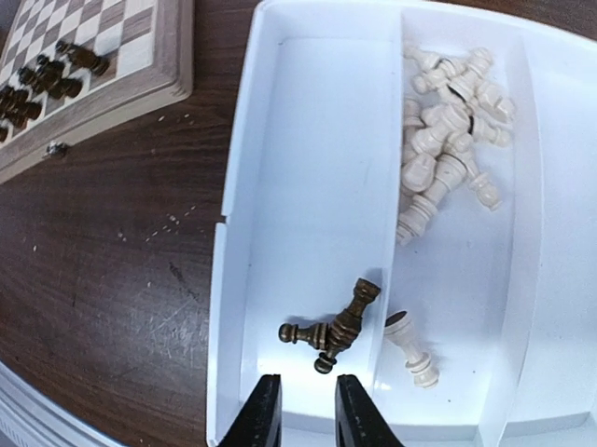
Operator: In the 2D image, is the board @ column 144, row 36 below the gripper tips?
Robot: no
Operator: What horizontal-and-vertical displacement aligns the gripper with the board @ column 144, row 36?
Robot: left by 0.122 m, up by 0.138 m
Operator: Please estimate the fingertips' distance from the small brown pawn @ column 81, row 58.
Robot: 0.249 m
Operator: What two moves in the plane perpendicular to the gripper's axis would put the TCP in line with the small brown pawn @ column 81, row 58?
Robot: left by 0.163 m, up by 0.128 m
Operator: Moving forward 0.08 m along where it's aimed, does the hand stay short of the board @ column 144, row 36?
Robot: yes
